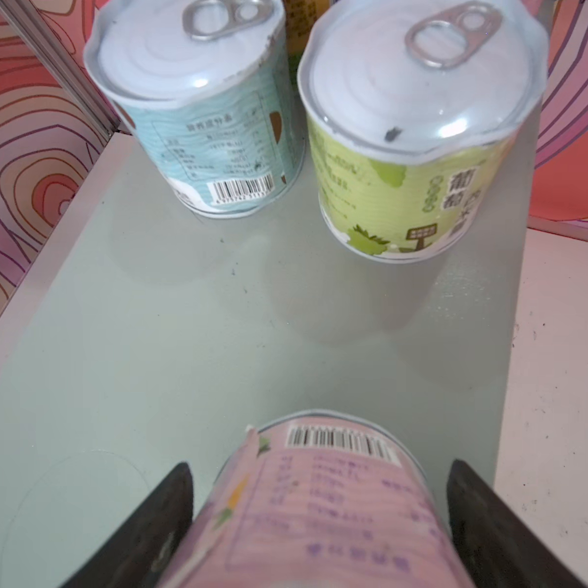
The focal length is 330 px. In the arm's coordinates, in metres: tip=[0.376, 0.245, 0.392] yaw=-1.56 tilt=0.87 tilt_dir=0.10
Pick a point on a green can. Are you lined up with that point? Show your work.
Green can: pixel (413, 153)
Going straight down, the gripper lands at: (319, 471)
Gap right in the picture ≈ 0.033 m
Gap up in the picture ≈ 0.080 m
Picture right, in the arm's axes = (cos(yaw), sin(yaw)) = (cos(-1.56), sin(-1.56)) = (0.011, -1.000)
Picture up, in the arm's axes = (-sin(yaw), cos(yaw)) = (1.000, 0.011)
Move = gap right × picture right + gap up × picture up = 0.033 × (0.011, -1.000) + 0.080 × (1.000, 0.011) = (0.080, -0.032) m
Goal = tip + move = (0.376, 0.245) + (0.080, -0.032) = (0.456, 0.213) m
Distance to move = √(0.080² + (-0.032)²) = 0.086 m
Lined up (within 0.02 m)? 0.086 ≥ 0.02, so no
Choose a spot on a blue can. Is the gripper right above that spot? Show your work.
Blue can: pixel (208, 127)
Going straight down, the gripper lands at: (319, 471)
Gap right in the picture ≈ -0.035 m
Gap up in the picture ≈ 0.108 m
Picture right, in the arm's axes = (cos(yaw), sin(yaw)) = (cos(-1.56), sin(-1.56)) = (0.011, -1.000)
Picture up, in the arm's axes = (-sin(yaw), cos(yaw)) = (1.000, 0.011)
Move = gap right × picture right + gap up × picture up = -0.035 × (0.011, -1.000) + 0.108 × (1.000, 0.011) = (0.108, 0.036) m
Goal = tip + move = (0.376, 0.245) + (0.108, 0.036) = (0.484, 0.281) m
Distance to move = √(0.108² + 0.036²) = 0.114 m
Lined up (within 0.02 m)? 0.114 ≥ 0.02, so no
